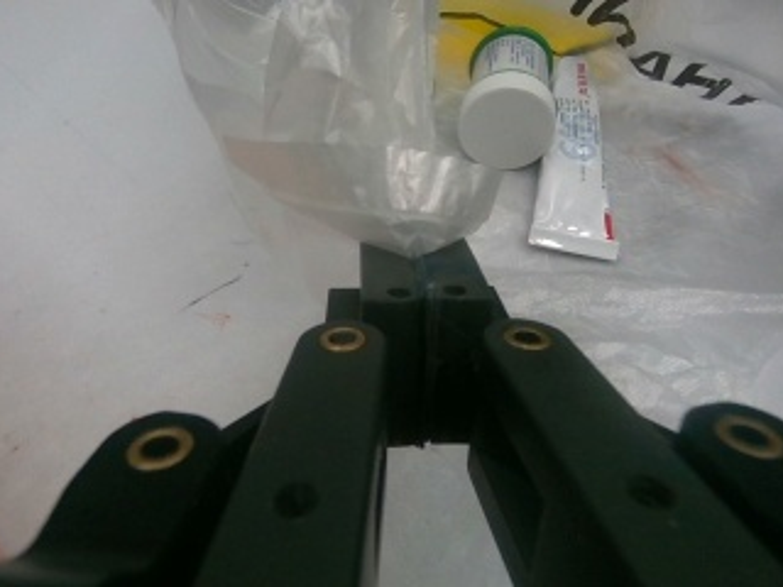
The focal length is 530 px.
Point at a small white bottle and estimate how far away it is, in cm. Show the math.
Position in the image: (507, 113)
Opposite edges: (466, 97), (551, 97)
Apparent span = 551 − 466 = 85 px
Physical span ≈ 3.4 cm
Depth = focal length × physical span ÷ apparent span = 530 × 3.4 ÷ 85 = 21.2 cm
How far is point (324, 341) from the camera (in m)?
0.08
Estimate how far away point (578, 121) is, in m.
0.24
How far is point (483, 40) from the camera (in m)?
0.25
